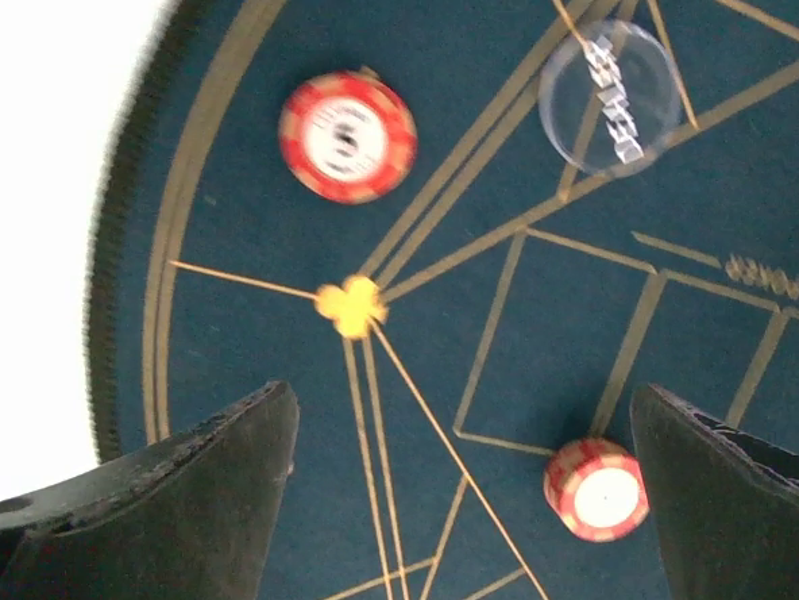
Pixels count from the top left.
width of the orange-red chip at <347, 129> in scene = 4 cm.
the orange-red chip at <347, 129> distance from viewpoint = 19 cm.
